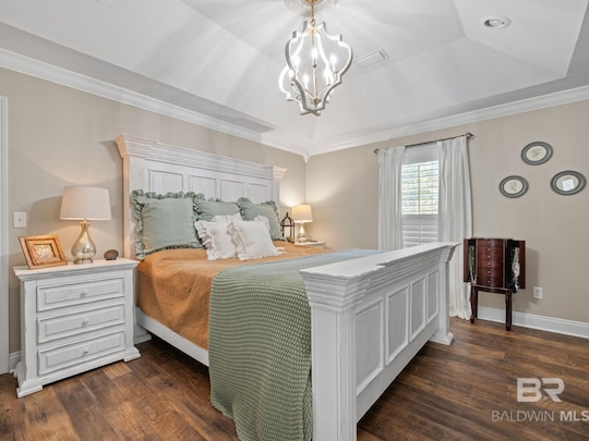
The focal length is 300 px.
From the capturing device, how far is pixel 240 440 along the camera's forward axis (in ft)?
4.82

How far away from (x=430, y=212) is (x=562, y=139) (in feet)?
4.66

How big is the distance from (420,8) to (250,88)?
1719mm

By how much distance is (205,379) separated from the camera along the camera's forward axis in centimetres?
205

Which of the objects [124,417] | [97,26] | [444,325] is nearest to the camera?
[124,417]

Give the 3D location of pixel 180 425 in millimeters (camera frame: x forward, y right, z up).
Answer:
(1585, -619, -1106)

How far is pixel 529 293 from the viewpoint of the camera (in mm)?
3332

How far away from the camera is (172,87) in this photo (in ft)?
9.15

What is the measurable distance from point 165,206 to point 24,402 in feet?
5.52

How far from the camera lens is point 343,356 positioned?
1.18 m

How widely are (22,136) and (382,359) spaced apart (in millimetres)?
2998

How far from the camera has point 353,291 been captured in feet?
3.86

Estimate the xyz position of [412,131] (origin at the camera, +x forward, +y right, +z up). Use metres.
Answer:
(4.03, 1.55, 1.18)

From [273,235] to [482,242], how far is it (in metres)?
2.26

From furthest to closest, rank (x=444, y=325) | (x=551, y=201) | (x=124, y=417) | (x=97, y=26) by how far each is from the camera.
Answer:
(x=551, y=201) > (x=444, y=325) > (x=97, y=26) > (x=124, y=417)

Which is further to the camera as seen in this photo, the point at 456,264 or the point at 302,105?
the point at 456,264

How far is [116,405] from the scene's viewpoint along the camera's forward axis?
5.70 feet

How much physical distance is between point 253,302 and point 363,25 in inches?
97.8

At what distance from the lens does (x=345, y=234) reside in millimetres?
4695

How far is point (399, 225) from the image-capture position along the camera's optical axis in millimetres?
4056

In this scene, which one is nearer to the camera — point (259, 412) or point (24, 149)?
point (259, 412)

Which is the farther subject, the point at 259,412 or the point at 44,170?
the point at 44,170

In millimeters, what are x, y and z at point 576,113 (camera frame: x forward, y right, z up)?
(3124, 2783, 1062)
